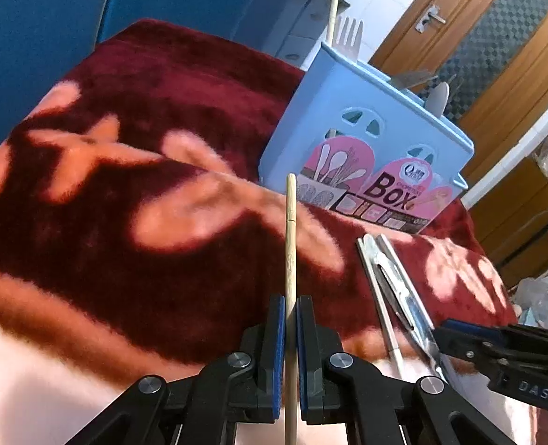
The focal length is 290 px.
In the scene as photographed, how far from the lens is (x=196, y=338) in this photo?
0.402 feet

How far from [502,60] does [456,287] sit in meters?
1.428

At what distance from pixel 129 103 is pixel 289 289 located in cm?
20.4

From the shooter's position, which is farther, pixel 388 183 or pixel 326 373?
pixel 388 183

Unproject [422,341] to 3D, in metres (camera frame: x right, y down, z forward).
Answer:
(0.106, 0.086, 0.175)

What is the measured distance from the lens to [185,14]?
1.744 feet

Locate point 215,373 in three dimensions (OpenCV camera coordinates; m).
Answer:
(-0.017, 0.042, 0.073)

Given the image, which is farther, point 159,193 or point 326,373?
point 159,193

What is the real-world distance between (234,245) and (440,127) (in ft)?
0.545

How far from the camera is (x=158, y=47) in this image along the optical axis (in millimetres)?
286

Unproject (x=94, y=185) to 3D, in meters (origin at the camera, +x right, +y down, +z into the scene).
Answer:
(-0.104, -0.022, 0.143)

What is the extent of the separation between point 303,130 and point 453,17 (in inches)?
56.94

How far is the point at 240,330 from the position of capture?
0.134 meters

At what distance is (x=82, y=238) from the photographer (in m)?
0.123

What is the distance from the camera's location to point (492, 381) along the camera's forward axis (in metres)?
0.111

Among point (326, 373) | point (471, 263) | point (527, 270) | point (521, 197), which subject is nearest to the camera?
point (326, 373)

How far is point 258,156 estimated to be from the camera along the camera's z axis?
255 mm

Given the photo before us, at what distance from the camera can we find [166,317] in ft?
0.401

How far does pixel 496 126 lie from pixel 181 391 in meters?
1.633

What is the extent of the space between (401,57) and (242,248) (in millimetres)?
1462

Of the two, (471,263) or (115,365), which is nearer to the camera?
(115,365)

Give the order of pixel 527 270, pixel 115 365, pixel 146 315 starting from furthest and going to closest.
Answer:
1. pixel 527 270
2. pixel 146 315
3. pixel 115 365

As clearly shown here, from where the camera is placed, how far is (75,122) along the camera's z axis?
6.78 inches
